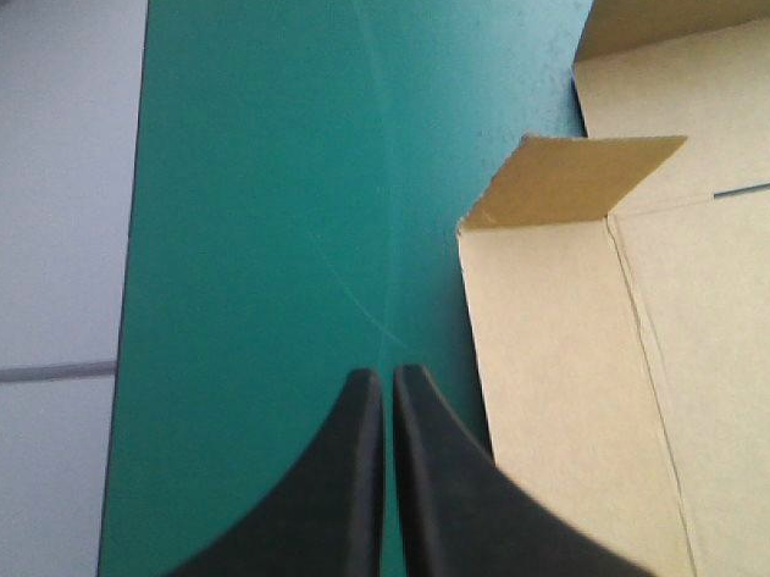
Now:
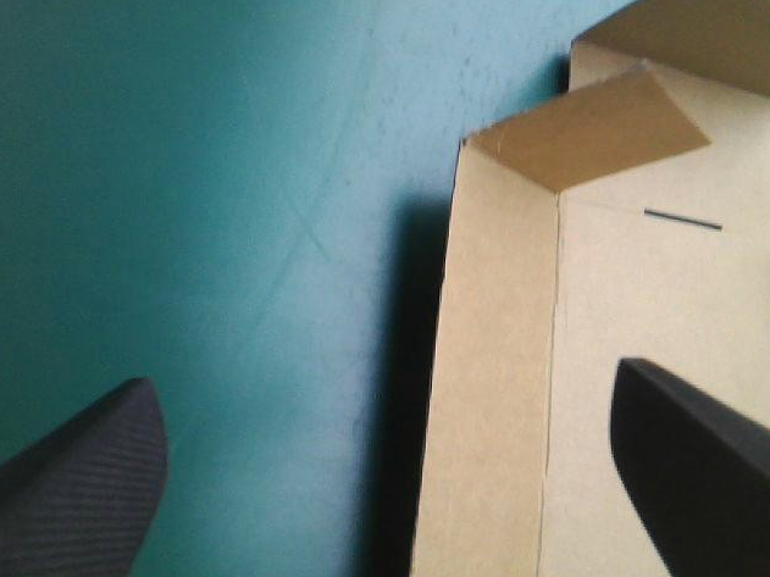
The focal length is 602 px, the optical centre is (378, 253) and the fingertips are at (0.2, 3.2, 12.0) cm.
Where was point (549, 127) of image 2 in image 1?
[523, 186]
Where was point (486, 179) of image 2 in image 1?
[498, 249]
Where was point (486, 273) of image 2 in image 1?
[532, 333]
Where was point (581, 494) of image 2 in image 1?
[729, 507]
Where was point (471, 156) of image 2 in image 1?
[471, 238]
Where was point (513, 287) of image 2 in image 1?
[574, 331]
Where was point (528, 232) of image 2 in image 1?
[577, 271]
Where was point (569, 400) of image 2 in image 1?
[684, 417]
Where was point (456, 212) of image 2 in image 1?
[473, 294]
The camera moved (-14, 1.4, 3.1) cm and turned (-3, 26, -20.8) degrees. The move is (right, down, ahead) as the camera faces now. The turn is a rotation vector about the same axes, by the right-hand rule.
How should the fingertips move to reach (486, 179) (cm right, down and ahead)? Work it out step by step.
In image 1: (498, 249)
Lens distortion: small
Corrected for the turn = (498, 249) rotated by (3, -26, 20.8) degrees = (225, 210)
Parallax in x = 225 - 486 = -261 px
Pixels from centre = 225 - 378 = -153 px
Depth = (focal length * move right - pixels from centre * move ahead) / parallax = (602 * (-14) - (-153) * 3.1) / (-261) = (-8428 - (-474.3)) / (-261) = -7953.7 / (-261) = 30.5 cm
Right of the camera = (x - centre x) * depth / focal length = (486 - 378) * 30.5 / 602 = 5.5 cm
Down from the camera = (y - centre y) * depth / focal length = (179 - 253) * 30.5 / 602 = -3.7 cm
Offset = (right, down, depth) - fingertips = (5.5, -3.7, 30.5) - (0.2, 3.2, 12.0) = (5.3, -6.9, 18.5) cm
If I closed now, would that point be between the fingertips? no
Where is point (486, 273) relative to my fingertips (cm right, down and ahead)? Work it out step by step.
In image 1: (532, 333)
Lens distortion: small
Corrected for the turn = (532, 333) rotated by (3, -26, 20.8) degrees = (227, 301)
Parallax in x = 227 - 486 = -259 px
Pixels from centre = 227 - 378 = -151 px
Depth = (focal length * move right - pixels from centre * move ahead) / parallax = (602 * (-14) - (-151) * 3.1) / (-259) = (-8428 - (-468.1)) / (-259) = -7959.9 / (-259) = 30.7 cm
Right of the camera = (x - centre x) * depth / focal length = (486 - 378) * 30.7 / 602 = 5.5 cm
Down from the camera = (y - centre y) * depth / focal length = (273 - 253) * 30.7 / 602 = 1.0 cm
Offset = (right, down, depth) - fingertips = (5.5, 1.0, 30.7) - (0.2, 3.2, 12.0) = (5.3, -2.2, 18.7) cm
If I closed now, would that point be between the fingertips? no
